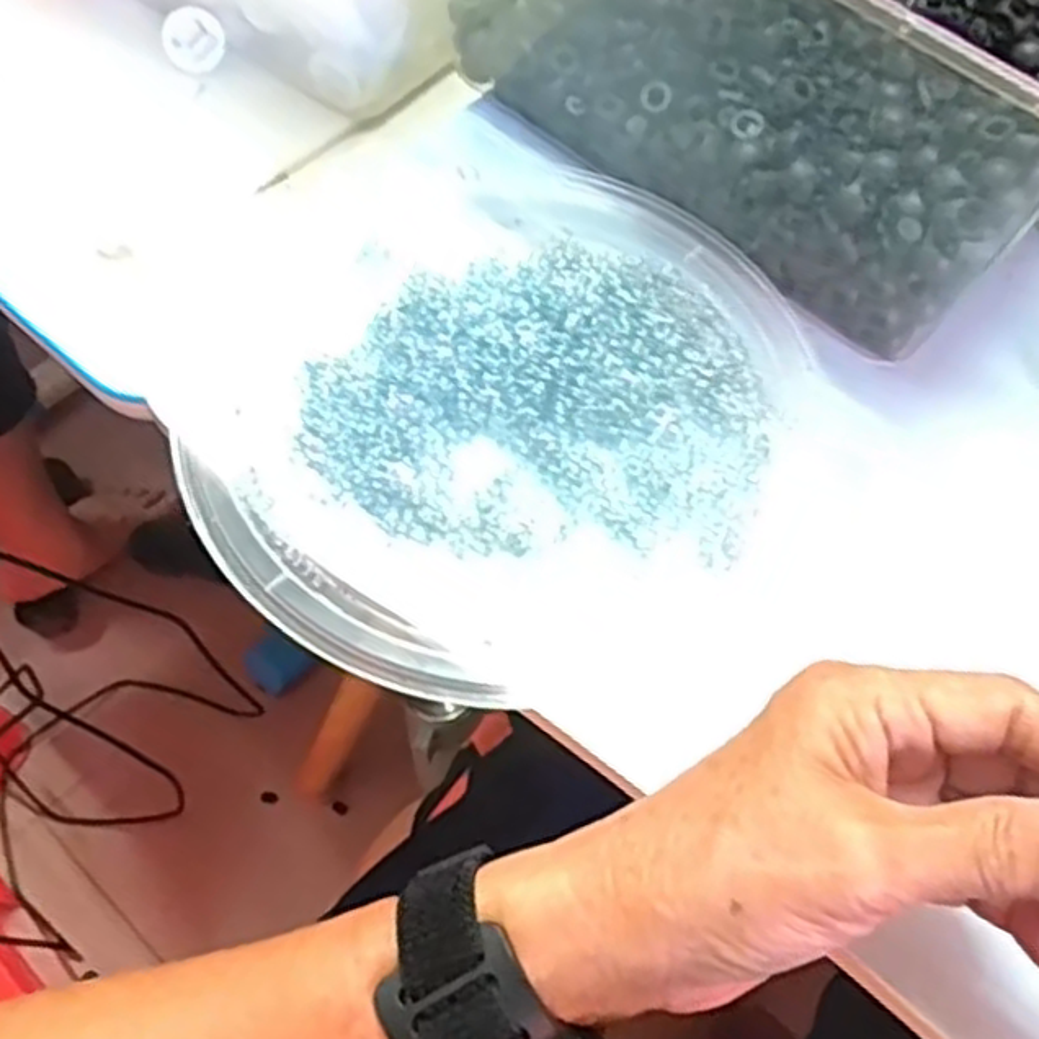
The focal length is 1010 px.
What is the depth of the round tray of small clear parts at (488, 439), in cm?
37.8
